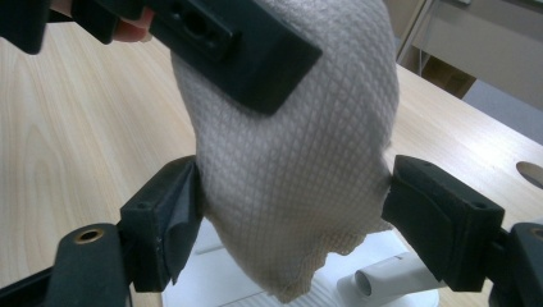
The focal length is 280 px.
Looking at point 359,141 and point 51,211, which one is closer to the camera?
point 359,141

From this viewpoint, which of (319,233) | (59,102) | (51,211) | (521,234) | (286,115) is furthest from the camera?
(59,102)

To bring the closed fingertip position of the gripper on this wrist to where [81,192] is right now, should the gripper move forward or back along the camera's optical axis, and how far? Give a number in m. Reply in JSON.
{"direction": "forward", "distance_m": 0.101}

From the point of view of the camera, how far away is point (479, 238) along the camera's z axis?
65 mm

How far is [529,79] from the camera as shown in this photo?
1.22 meters

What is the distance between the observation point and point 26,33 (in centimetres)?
7.8

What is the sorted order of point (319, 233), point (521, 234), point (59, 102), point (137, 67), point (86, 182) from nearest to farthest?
point (521, 234)
point (319, 233)
point (86, 182)
point (59, 102)
point (137, 67)

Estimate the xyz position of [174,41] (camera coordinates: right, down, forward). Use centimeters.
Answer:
(-2.4, -2.8, 6.9)

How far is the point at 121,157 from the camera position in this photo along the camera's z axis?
9.62 inches

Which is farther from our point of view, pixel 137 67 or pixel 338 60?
pixel 137 67

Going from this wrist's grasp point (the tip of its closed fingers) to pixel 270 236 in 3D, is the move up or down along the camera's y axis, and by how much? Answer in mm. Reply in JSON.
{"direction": "down", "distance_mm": 23}

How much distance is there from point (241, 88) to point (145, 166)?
7.90 inches

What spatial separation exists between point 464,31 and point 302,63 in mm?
1676

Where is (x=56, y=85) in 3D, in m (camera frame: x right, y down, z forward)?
(-0.232, -0.074, 0.299)

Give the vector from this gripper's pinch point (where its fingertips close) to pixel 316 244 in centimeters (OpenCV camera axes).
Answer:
(1.0, 3.1, 0.3)

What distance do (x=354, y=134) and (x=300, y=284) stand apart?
0.07m

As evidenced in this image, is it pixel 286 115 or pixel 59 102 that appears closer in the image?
pixel 286 115

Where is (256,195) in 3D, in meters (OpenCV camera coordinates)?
(-0.005, 0.014, 0.092)

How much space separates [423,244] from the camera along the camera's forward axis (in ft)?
0.26

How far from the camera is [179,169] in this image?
0.266 feet

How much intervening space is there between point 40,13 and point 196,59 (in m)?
0.05

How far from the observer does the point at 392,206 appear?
9.0 centimetres

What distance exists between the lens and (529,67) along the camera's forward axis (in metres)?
1.20

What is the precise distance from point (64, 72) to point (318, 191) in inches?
13.96

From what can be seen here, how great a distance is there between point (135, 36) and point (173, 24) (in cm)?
6.0

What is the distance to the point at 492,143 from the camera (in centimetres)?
36.3

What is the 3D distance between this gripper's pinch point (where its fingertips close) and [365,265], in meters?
0.12
